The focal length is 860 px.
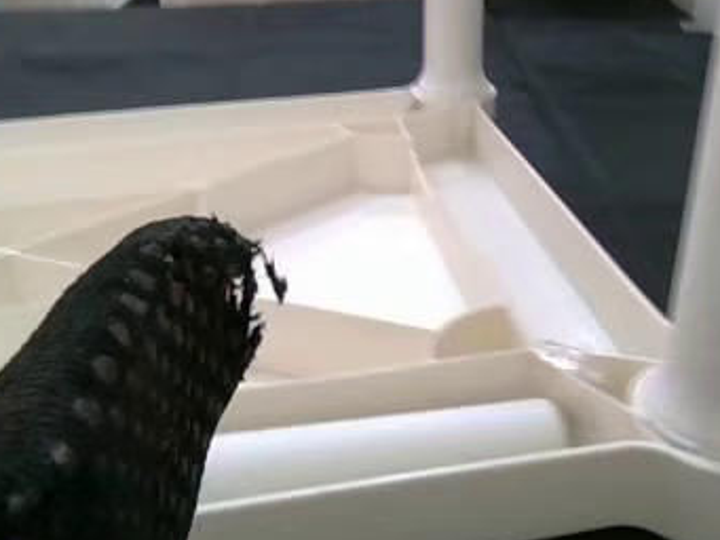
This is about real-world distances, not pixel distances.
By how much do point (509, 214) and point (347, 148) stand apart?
10.3 cm

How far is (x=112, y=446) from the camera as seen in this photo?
2.69 inches

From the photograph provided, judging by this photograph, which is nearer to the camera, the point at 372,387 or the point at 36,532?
the point at 36,532

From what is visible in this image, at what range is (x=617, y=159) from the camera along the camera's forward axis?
1.623 feet

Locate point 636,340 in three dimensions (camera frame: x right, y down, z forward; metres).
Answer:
(0.100, 0.025, 0.304)

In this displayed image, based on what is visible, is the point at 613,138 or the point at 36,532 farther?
the point at 613,138

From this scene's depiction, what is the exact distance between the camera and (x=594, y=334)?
325mm

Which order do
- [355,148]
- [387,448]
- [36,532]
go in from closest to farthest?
[36,532] < [387,448] < [355,148]

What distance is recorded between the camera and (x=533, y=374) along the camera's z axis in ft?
0.905

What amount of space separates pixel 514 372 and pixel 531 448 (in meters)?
0.030

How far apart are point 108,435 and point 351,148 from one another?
41.0cm

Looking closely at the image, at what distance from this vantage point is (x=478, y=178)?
46.0 centimetres

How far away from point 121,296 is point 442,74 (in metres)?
0.449

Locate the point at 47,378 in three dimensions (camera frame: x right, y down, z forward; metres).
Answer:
(-0.023, 0.008, 0.068)

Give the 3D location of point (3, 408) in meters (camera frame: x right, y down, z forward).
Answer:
(-0.026, 0.010, 0.065)

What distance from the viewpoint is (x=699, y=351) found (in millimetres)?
226

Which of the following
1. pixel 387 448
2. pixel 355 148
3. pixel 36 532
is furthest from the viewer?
pixel 355 148

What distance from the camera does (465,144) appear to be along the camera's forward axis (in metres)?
0.491

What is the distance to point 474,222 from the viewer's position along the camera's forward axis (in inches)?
16.45

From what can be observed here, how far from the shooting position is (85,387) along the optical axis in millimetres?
68

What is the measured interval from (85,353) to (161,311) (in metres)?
0.011
